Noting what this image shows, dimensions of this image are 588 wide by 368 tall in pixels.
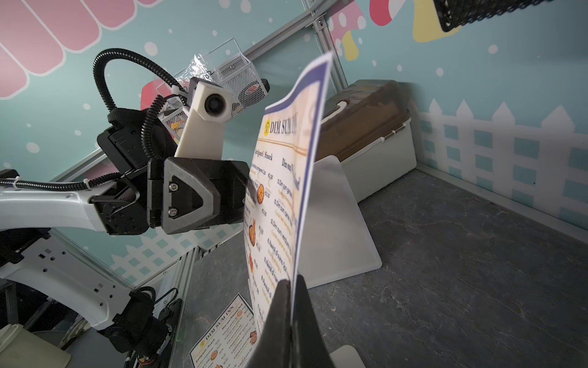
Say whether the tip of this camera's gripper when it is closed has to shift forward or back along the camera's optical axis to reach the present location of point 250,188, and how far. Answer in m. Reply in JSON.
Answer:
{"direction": "forward", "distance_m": 0.090}

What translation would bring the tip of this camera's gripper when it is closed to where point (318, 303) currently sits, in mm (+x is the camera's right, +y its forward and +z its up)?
(54, 298, -172)

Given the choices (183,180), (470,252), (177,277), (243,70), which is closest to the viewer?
(183,180)

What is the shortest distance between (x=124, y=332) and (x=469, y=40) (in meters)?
0.79

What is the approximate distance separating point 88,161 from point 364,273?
77.5 centimetres

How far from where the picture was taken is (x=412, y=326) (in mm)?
299

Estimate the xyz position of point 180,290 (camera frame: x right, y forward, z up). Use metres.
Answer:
(-0.334, 0.632, -0.322)

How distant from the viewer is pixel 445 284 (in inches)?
12.42

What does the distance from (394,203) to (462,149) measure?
0.17 metres

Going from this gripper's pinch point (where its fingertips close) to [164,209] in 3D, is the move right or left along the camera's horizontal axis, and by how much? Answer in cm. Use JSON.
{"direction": "left", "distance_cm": 11.6}

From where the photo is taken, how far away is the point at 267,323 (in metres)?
0.07

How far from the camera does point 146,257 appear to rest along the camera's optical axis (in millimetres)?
753

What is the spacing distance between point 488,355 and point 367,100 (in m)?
0.41

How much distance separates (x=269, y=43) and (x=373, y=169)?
444 mm

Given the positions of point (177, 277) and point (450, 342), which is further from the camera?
point (177, 277)

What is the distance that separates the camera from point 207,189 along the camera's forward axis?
6.48 inches

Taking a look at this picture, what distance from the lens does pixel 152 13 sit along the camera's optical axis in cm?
53.2

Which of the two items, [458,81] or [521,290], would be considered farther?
[458,81]

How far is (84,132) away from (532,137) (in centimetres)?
98.2

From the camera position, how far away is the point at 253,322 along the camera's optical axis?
0.43 metres

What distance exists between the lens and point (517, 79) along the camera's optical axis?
0.941 feet

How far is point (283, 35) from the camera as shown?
599 mm

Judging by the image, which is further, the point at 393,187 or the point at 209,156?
the point at 393,187

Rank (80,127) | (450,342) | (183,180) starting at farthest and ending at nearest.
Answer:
(80,127)
(450,342)
(183,180)

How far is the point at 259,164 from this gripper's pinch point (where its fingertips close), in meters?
0.10

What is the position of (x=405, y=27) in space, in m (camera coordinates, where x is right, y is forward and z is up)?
(0.226, 0.401, 0.275)

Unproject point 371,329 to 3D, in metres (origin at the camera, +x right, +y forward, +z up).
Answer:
(0.129, 0.320, -0.219)
